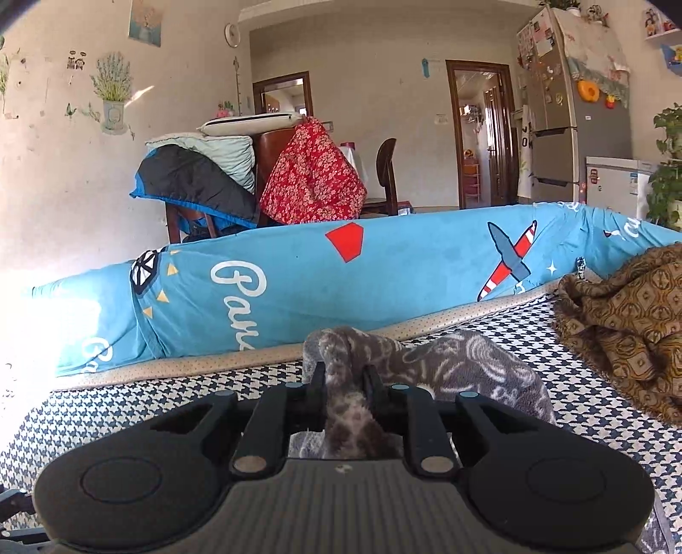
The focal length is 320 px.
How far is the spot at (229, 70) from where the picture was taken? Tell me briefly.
Its depth is about 6.7 feet.
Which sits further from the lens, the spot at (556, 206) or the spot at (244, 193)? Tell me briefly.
The spot at (244, 193), I'd say.
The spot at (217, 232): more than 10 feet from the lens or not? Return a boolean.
false
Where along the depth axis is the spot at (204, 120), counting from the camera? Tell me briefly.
Looks like 5.8 feet.
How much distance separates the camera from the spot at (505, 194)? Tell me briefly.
Maybe 11.8 feet.
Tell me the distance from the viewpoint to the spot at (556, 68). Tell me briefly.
That's 4.1 feet.
